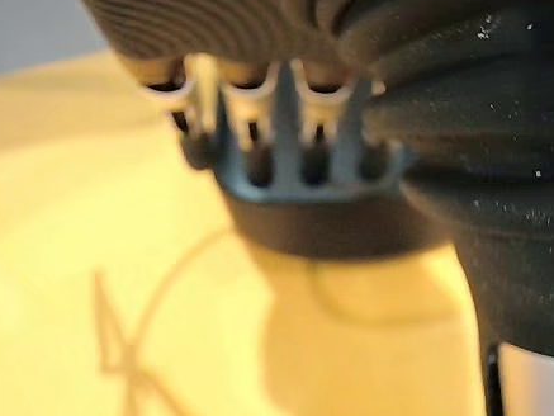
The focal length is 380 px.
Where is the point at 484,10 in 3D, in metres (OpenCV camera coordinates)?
(0.028, -0.026, 0.056)

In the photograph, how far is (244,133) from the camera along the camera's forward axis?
154 mm

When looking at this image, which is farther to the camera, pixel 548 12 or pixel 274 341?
pixel 274 341

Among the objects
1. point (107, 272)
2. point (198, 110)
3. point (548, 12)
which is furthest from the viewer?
point (107, 272)

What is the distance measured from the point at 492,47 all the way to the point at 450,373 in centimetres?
13.9

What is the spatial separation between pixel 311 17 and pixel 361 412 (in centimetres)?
14.1

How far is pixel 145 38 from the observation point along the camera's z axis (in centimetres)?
9.9

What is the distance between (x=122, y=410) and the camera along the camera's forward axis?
6.60 inches

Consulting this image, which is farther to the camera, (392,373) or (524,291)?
(392,373)

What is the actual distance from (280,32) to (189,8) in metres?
0.020

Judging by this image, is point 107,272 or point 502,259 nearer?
point 502,259

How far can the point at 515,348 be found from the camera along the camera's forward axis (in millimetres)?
71

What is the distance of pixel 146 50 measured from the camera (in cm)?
10.2

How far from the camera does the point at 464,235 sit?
0.223 ft

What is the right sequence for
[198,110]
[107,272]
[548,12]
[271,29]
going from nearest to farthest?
1. [548,12]
2. [271,29]
3. [198,110]
4. [107,272]

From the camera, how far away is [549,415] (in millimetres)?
70

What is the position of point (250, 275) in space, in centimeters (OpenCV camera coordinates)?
(-1.4, 3.8, 21.0)

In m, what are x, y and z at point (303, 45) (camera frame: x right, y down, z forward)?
(0.006, -0.036, 0.091)

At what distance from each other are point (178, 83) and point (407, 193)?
0.086 m

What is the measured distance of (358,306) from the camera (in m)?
0.184

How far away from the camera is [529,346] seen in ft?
0.225

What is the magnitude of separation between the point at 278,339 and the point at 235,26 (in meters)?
0.136

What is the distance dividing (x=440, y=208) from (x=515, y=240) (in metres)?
0.012
